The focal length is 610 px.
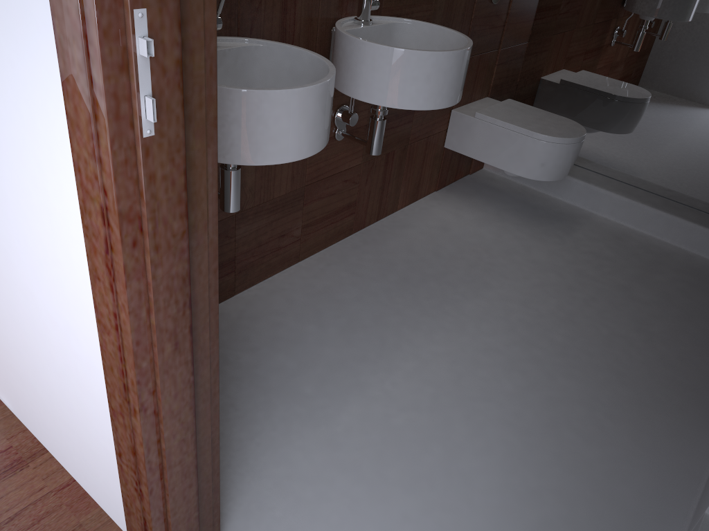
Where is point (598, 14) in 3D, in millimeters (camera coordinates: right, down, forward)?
(1104, -1138, 2776)

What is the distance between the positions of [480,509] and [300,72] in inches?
46.3

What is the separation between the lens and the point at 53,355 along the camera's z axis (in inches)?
47.3

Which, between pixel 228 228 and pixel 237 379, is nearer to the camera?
pixel 237 379

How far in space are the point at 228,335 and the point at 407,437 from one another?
25.3 inches

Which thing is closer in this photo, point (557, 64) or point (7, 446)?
point (7, 446)

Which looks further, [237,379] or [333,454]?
[237,379]

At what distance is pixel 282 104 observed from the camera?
4.18 feet

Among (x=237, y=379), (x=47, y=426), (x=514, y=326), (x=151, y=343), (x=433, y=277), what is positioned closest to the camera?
(x=151, y=343)

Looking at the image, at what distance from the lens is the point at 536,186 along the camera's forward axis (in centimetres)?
310

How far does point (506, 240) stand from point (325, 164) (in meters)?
0.93

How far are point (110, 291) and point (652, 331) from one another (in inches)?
77.8

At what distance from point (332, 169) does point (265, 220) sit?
341mm

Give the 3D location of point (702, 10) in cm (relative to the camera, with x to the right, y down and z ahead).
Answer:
(143, -105, 252)

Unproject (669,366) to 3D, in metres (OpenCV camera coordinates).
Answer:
(1.05, 0.34, 2.04)

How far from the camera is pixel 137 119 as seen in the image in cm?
68

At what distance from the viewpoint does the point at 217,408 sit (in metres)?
1.10

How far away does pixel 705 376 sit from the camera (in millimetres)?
2019

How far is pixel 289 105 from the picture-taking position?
1.29 meters

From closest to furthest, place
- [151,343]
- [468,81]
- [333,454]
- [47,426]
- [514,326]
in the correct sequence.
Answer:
[151,343] < [47,426] < [333,454] < [514,326] < [468,81]

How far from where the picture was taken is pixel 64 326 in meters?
1.10

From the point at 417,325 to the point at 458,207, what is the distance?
0.94m

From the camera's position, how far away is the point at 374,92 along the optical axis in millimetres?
1743
